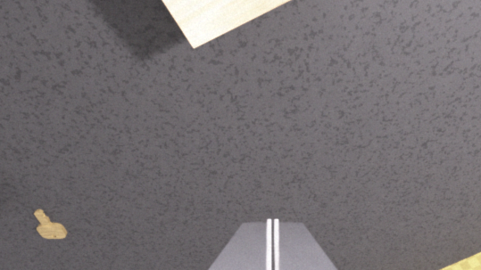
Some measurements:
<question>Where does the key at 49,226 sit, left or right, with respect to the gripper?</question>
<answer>left</answer>
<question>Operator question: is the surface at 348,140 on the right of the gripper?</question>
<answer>Yes.</answer>
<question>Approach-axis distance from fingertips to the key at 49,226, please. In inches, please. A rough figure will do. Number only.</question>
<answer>6</answer>
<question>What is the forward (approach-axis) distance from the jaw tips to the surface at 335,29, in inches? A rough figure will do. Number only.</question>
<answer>6</answer>
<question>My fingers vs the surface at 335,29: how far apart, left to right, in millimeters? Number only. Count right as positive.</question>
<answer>41</answer>
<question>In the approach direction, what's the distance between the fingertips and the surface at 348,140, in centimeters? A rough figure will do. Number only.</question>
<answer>17</answer>
